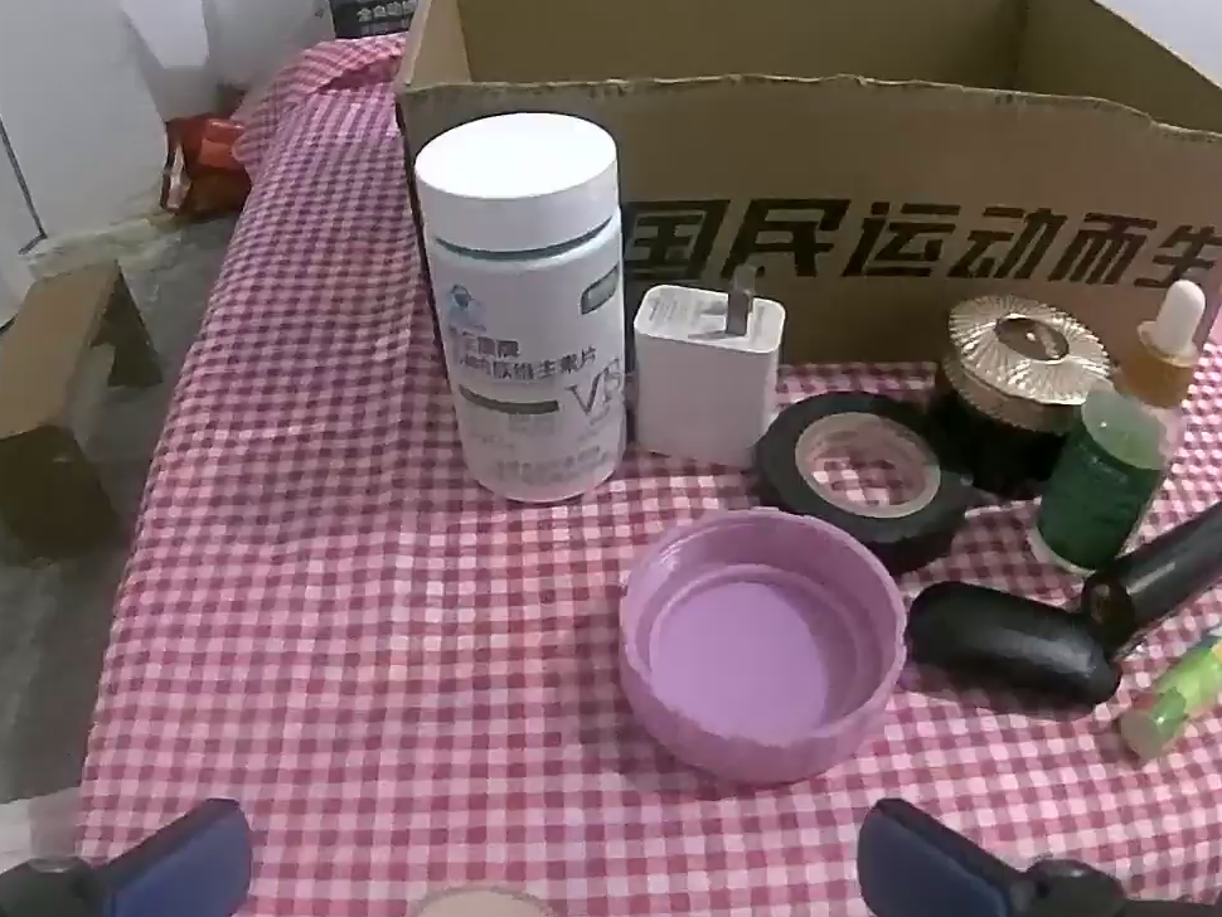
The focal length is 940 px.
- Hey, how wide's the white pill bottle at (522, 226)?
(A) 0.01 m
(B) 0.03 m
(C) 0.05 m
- C
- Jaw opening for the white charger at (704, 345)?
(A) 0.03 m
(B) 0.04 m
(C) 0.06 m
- B
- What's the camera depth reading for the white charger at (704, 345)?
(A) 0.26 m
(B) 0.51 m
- A
